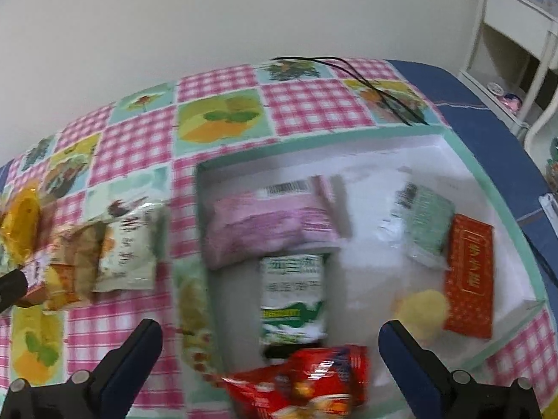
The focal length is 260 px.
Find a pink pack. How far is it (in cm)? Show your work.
Position in the image: (276, 218)
Edge pixels: (205, 236), (329, 206)
Span in the image = sqrt((329 - 205)^2 + (236 - 206)^2) = 128 px
True span ≈ 9.5 cm
Depth = focal length * true span / span in the image = 260 * 9.5 / 128 = 19.3 cm
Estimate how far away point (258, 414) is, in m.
0.128
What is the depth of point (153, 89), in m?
0.355
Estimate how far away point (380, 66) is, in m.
0.354
